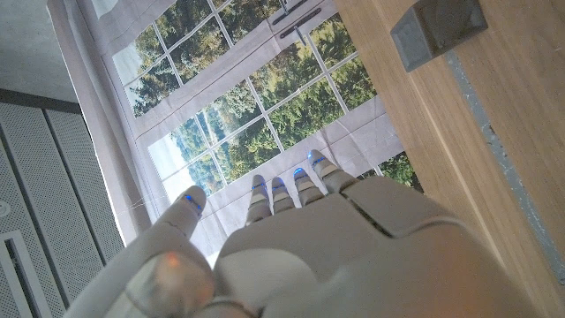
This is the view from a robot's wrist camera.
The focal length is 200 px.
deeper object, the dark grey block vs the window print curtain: The window print curtain
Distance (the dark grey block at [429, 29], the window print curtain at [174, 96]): 67.0 cm
